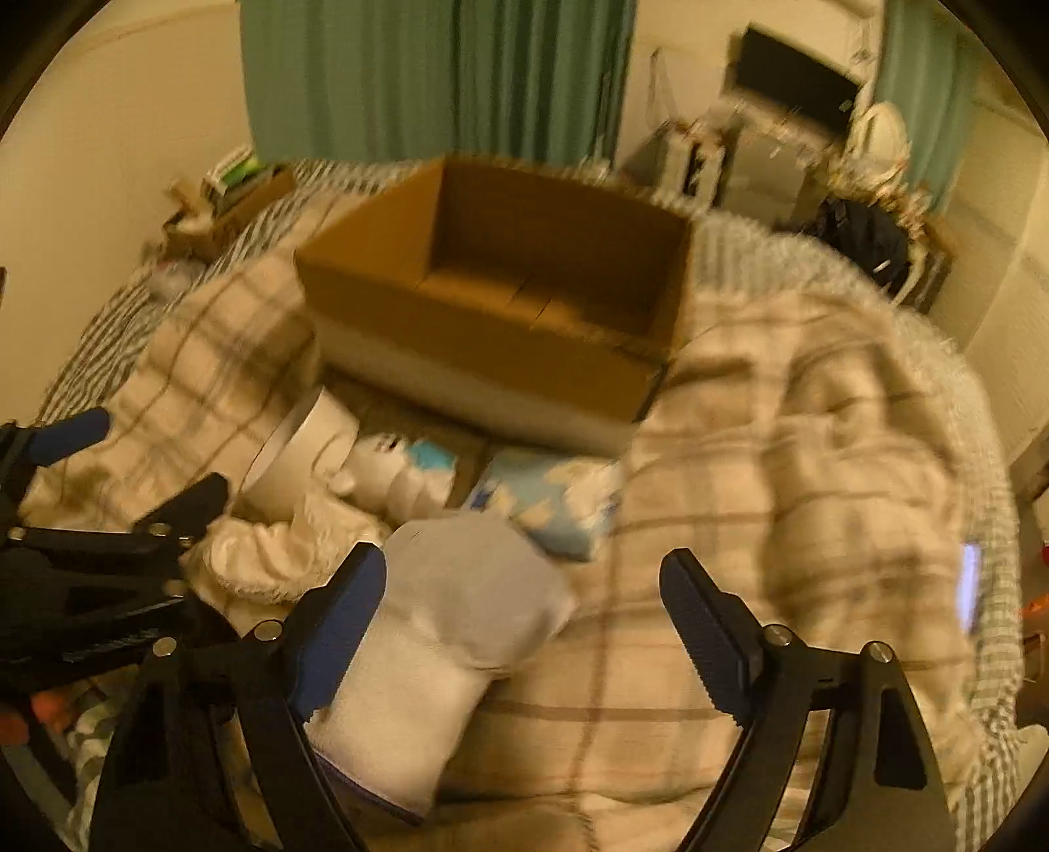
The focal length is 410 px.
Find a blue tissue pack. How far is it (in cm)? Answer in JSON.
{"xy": [558, 505], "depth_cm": 19.2}
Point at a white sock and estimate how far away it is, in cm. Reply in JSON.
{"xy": [453, 617], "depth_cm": 12.5}
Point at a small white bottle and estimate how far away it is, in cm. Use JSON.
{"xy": [400, 472], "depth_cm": 20.1}
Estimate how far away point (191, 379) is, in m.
0.23
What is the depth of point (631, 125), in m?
1.67
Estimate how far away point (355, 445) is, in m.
0.21
